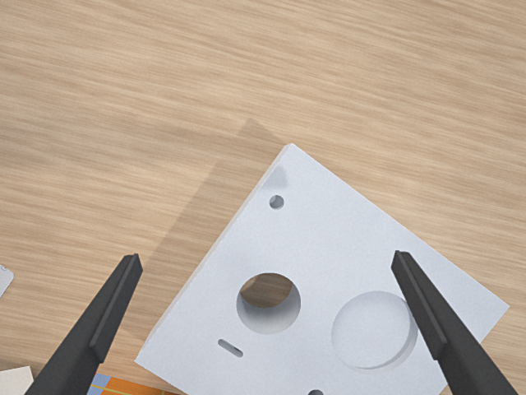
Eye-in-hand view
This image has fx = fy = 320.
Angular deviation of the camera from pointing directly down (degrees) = 7 deg
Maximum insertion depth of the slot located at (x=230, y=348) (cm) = 0.7 centimetres
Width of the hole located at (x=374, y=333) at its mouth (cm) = 5.4 centimetres
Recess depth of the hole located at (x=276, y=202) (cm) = 0.6 centimetres
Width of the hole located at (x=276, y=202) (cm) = 0.9 centimetres
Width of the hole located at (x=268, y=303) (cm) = 3.8 centimetres
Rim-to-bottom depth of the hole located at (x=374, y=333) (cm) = 0.5 centimetres
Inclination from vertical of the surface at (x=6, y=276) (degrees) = 90 deg
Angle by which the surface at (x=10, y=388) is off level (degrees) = 90 deg
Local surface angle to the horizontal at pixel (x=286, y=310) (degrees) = 90 deg
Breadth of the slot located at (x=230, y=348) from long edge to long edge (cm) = 0.4 centimetres
